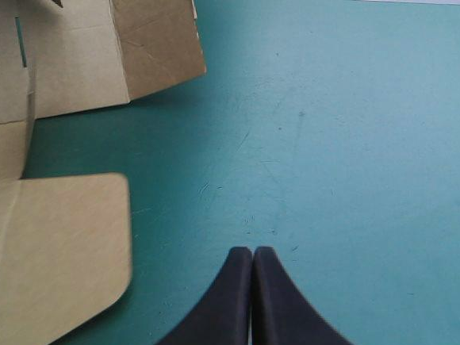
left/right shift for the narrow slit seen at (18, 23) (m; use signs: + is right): -0.245
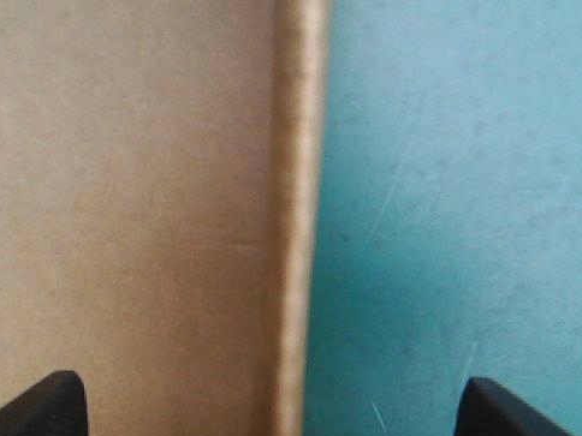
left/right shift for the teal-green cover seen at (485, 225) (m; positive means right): 0.059
